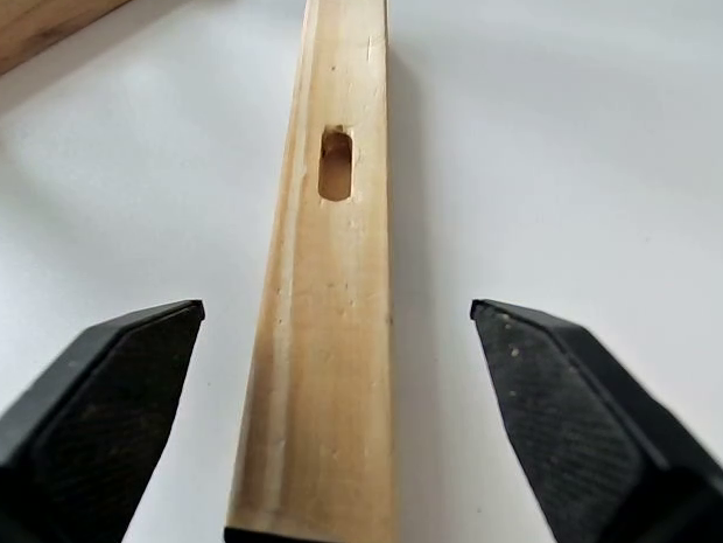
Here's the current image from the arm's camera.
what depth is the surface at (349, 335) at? 8.7 centimeters.
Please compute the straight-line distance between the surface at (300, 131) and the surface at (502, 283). 8.2 centimeters.
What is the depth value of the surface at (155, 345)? 7.3 centimeters.
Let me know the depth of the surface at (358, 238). 10.0 centimeters.
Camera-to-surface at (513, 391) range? 7.8 centimeters.
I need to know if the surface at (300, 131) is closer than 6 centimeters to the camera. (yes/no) No.
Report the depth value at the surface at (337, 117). 11.9 centimeters.
